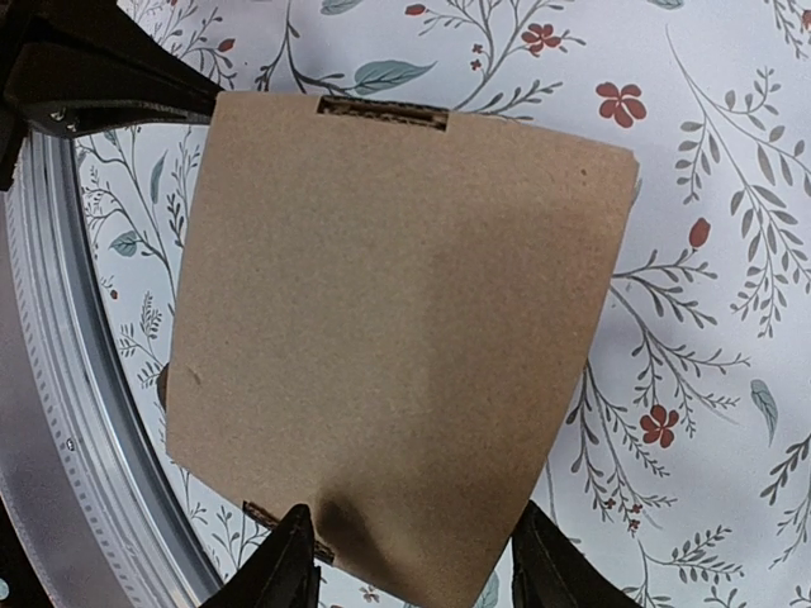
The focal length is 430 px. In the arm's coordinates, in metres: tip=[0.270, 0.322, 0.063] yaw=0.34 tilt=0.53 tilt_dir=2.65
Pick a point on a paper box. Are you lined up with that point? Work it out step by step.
Paper box: pixel (398, 265)
Going straight down, the gripper lands at: (412, 524)
Gap right in the picture ≈ 0.002 m
Gap up in the picture ≈ 0.060 m
Picture right, in the arm's axes = (cos(yaw), sin(yaw)) = (cos(0.34), sin(0.34)) = (0.943, 0.333)
Picture up, in the arm's axes = (-sin(yaw), cos(yaw)) = (-0.333, 0.943)
Move = gap right * picture right + gap up * picture up = 0.002 * (0.943, 0.333) + 0.060 * (-0.333, 0.943) = (-0.018, 0.057) m
New position = tip + move = (0.270, 0.322) + (-0.018, 0.057) = (0.252, 0.379) m
Length of the move = sqrt((-0.018)^2 + 0.057^2) = 0.060 m
Lined up (within 0.02 m)? 0.060 >= 0.02, so no
